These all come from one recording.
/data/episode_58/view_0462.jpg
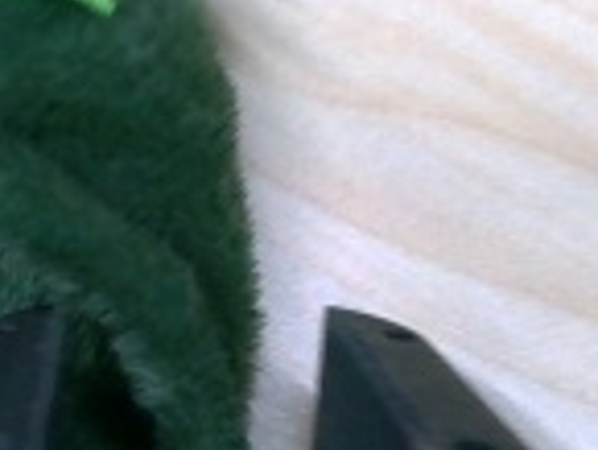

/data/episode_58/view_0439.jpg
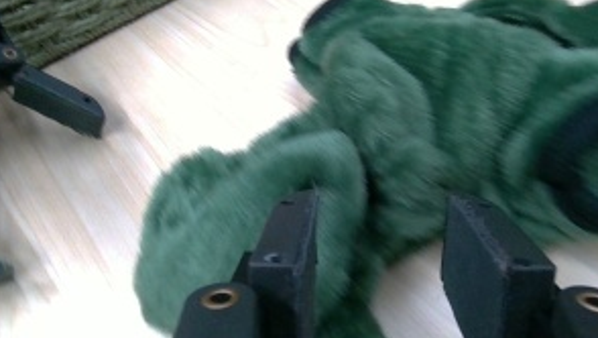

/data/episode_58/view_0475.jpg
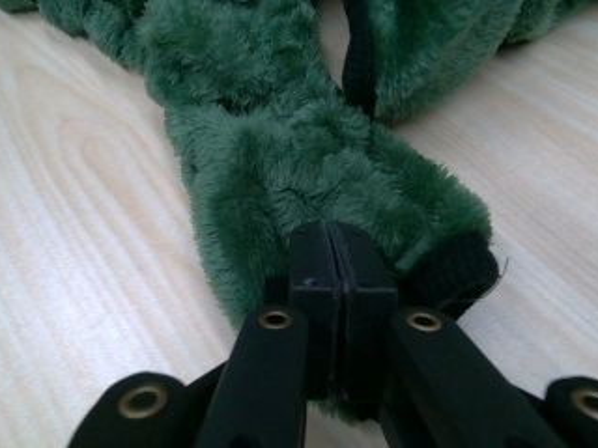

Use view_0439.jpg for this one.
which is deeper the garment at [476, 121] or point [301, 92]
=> point [301, 92]
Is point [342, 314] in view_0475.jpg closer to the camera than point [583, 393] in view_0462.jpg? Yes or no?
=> yes
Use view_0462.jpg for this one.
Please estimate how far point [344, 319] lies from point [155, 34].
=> 0.036 metres
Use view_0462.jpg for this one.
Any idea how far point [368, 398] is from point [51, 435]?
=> 0.029 metres
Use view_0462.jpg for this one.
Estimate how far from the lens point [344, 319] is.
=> 0.094 metres
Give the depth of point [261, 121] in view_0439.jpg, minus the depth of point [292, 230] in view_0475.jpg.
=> 0.132 metres
